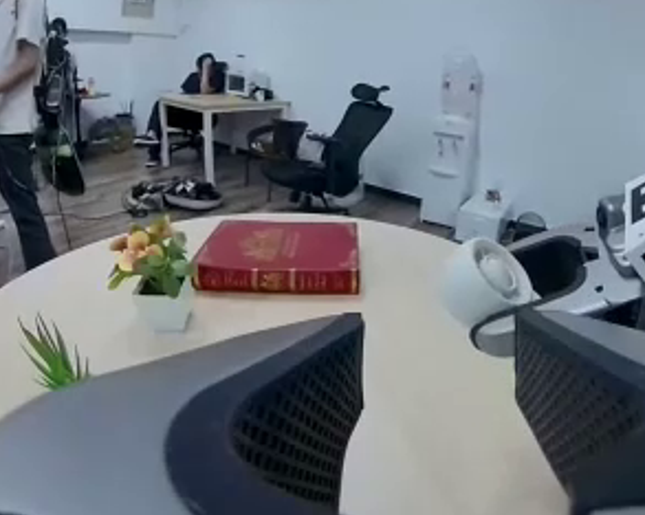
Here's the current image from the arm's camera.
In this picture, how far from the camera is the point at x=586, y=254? The camera is separated from the point at x=586, y=254 by 8 in.
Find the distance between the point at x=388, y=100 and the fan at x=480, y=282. The segment joining the point at x=388, y=100 and the fan at x=480, y=282 has a length of 109 in.
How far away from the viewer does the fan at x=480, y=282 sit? The depth at the fan at x=480, y=282 is 8 in.
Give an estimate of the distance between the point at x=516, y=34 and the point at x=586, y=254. Going straight from the point at x=516, y=34 to the point at x=586, y=254 covers 96 in.
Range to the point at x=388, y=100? From where the picture was taken, the point at x=388, y=100 is about 102 in away.
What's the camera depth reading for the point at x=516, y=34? The point at x=516, y=34 has a depth from the camera of 67 in.
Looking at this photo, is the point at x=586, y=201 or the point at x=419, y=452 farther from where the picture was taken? Of the point at x=586, y=201 and the point at x=419, y=452, the more remote from the camera is the point at x=586, y=201.
